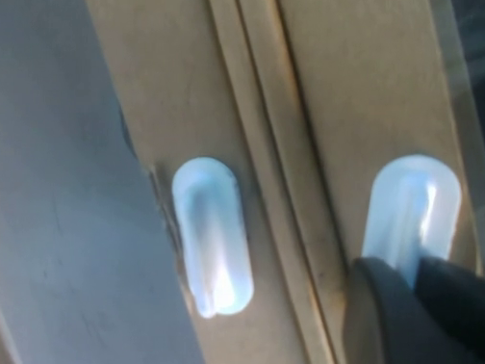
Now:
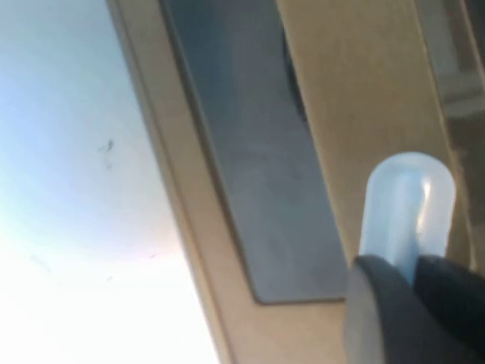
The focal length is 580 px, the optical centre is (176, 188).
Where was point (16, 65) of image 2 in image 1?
out of view
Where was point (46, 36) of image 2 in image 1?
out of view
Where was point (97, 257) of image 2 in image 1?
out of view
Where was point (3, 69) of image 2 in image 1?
out of view
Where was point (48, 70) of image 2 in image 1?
out of view
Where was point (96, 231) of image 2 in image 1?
out of view
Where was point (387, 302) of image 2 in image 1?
on the gripper
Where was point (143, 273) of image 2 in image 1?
out of view
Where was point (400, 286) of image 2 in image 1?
on the gripper
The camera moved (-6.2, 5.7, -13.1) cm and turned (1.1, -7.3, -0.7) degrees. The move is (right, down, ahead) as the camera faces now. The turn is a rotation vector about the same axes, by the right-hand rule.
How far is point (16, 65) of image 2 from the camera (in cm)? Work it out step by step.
In image 1: out of view, so can't triangulate
Depth ≈ 26.8 cm
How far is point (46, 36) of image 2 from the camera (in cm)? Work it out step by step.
In image 1: out of view, so can't triangulate
Depth ≈ 28.8 cm
